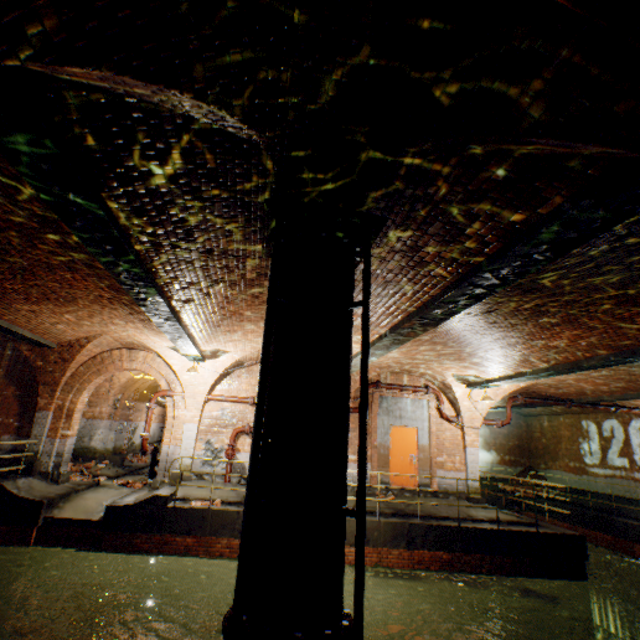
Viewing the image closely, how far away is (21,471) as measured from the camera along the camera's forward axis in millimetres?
12451

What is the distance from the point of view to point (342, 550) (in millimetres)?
4148

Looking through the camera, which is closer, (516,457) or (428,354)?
(428,354)

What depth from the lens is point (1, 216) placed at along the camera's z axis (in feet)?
16.8

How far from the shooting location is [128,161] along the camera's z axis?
3581mm

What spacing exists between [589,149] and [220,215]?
145 inches

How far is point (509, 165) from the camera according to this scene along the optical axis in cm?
350

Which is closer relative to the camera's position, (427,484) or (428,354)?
(428,354)

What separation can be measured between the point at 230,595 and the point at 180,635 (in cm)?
150

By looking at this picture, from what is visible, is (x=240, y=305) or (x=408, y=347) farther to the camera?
(x=408, y=347)

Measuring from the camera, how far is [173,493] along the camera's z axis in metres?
12.1

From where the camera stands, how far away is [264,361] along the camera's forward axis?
4.16 m

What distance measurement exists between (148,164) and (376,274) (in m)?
3.68

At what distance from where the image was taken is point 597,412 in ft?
70.6

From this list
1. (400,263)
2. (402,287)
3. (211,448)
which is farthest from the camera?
(211,448)

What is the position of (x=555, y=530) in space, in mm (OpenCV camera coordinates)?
(7397, 6599, 13526)

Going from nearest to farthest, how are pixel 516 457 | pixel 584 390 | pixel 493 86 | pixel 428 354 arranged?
pixel 493 86
pixel 428 354
pixel 584 390
pixel 516 457

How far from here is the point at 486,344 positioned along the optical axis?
10.5m

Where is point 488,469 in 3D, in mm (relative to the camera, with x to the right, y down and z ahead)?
(10300, 9127, 25880)

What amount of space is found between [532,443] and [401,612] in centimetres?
1805

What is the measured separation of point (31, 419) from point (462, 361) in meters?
14.5

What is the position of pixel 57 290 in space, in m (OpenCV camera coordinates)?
(-5.82, -0.66, 8.42)

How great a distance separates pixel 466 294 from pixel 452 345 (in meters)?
5.35
